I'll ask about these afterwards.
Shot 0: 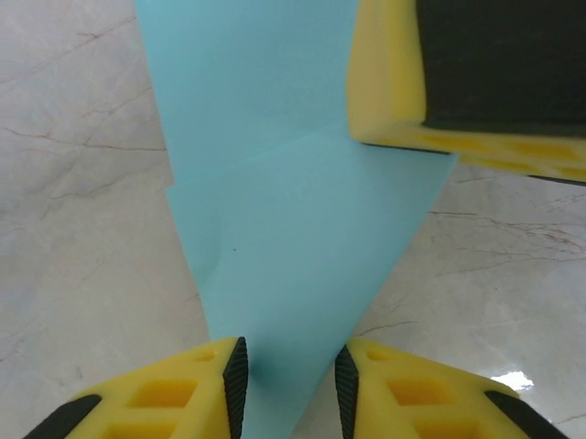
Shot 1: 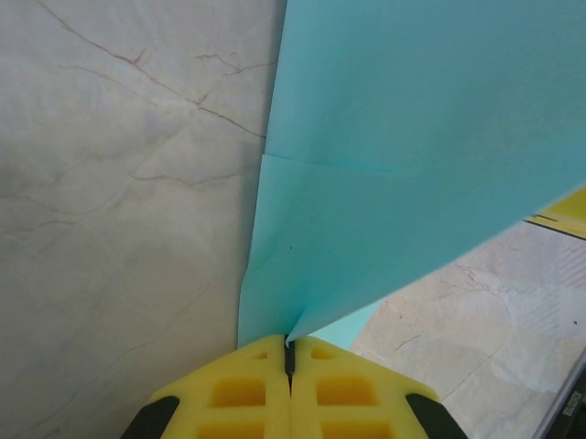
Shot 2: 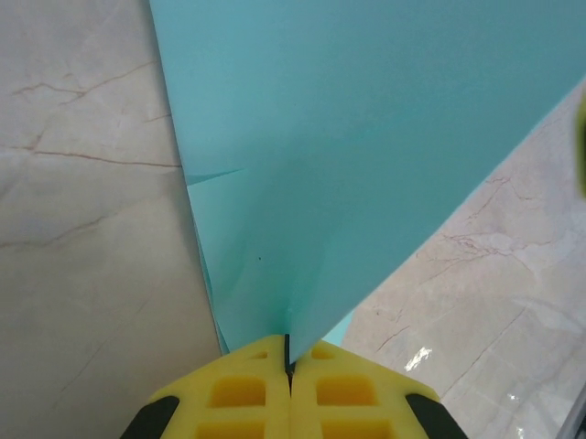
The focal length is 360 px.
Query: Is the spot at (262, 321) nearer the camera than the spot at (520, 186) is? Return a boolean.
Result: True
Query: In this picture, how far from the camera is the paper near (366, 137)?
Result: The depth is 4.3 inches.
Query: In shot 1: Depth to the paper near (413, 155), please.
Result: It's about 3.3 inches away.
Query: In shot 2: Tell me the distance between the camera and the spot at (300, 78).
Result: 4.0 inches, roughly.
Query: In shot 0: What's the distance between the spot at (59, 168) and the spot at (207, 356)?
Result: It comes to 3.5 inches.
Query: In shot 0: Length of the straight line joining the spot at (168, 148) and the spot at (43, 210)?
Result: Around 1.9 inches, point to point.
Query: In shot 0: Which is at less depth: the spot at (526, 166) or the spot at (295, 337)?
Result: The spot at (526, 166) is closer to the camera.
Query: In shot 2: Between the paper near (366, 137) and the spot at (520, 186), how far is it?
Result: It's about 4.9 inches.
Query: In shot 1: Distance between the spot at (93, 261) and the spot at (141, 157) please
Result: 0.9 inches
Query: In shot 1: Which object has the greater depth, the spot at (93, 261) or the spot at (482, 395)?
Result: It's the spot at (482, 395).
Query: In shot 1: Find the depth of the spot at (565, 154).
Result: Close to 2.5 inches.
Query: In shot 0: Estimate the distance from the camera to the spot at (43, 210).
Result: 4.8 inches or so.
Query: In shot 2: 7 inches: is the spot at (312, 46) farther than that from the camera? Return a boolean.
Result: False
